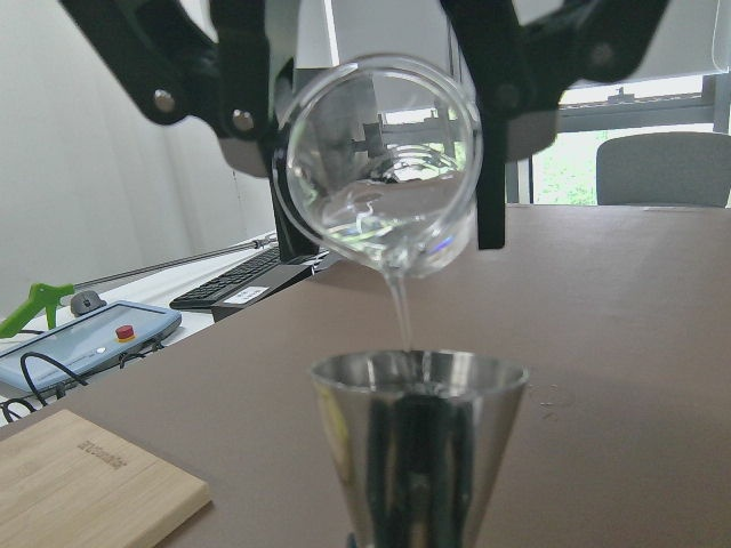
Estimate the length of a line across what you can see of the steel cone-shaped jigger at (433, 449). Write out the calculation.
True size ≈ 3.4 cm
Opposite edges: (331, 449), (503, 449)
Size in pixels = 503 - 331 = 172 px
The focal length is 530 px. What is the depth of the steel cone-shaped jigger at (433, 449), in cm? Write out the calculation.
Depth = focal length × true size / size in pixels = 530 × 3.4 / 172 = 10.5 cm
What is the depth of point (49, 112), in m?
2.36
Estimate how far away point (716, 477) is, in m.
0.37
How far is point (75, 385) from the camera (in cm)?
85.3
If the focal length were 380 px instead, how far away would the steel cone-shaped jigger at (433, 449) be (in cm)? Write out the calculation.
Depth = focal length × true size / size in pixels = 380 × 3.4 / 172 = 7.5 cm
